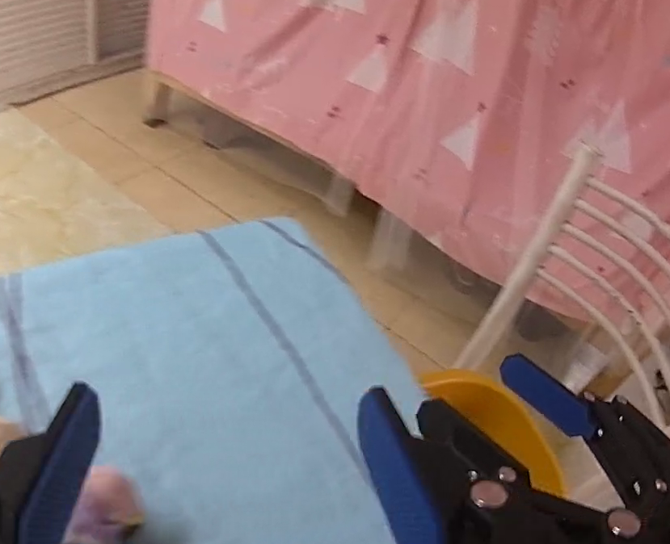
Tell me if point (140, 416) is nearer to the camera than 0.35 feet. Answer in JSON. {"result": false}
Point (617, 384) or point (66, 88), which one's closer? Answer in JSON. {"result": "point (617, 384)"}
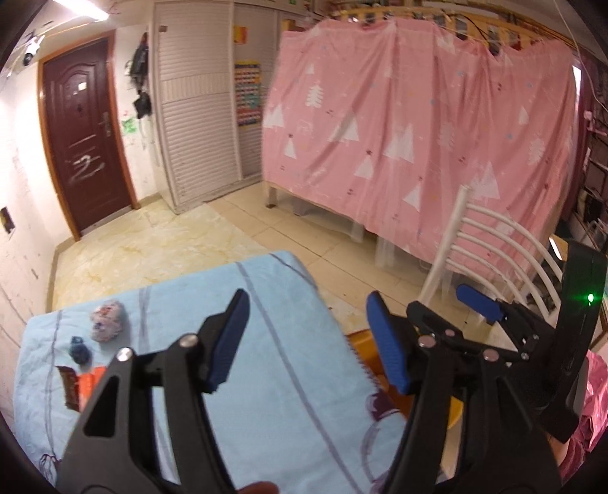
Tell me if point (178, 292) is nearer to the camera than 0.41 feet. Answer in JSON. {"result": false}
Point (154, 252) or point (268, 203), which one's closer? Answer in JSON. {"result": "point (154, 252)"}
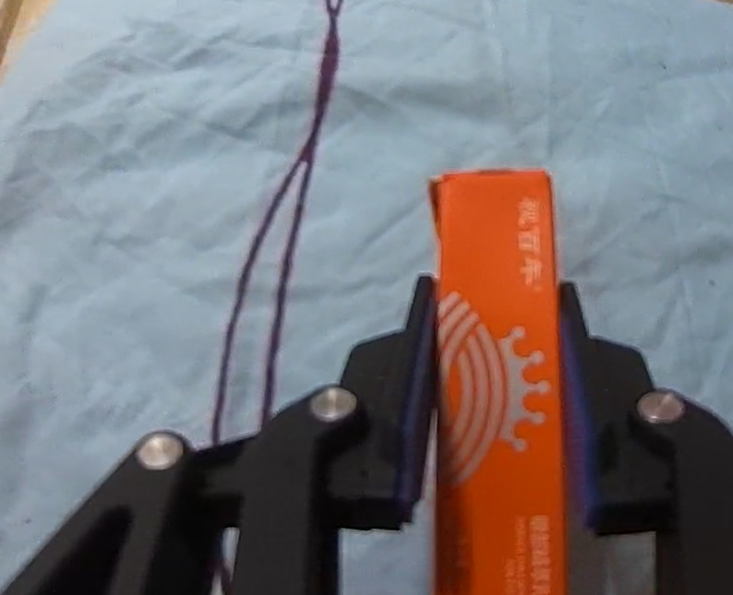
Tell me if point (501, 460) is nearer to the camera than 0.2 feet. Answer in JSON. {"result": false}
Point (379, 89) or point (653, 458), which one's closer? Answer in JSON. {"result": "point (653, 458)"}
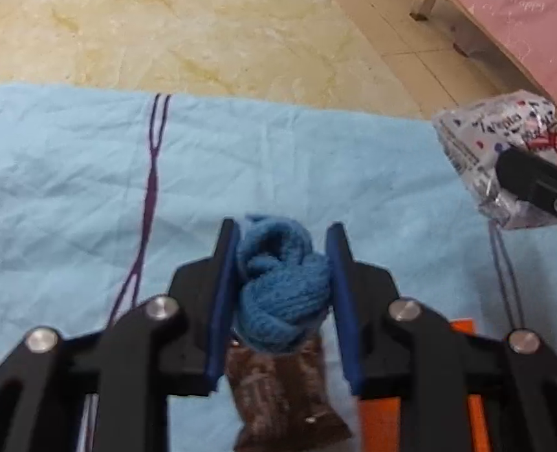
Tell me if point (148, 39) is nearer to the camera than 2 feet. Answer in JSON. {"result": false}
Point (356, 447) or point (193, 14), which one's closer? Answer in JSON. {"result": "point (356, 447)"}
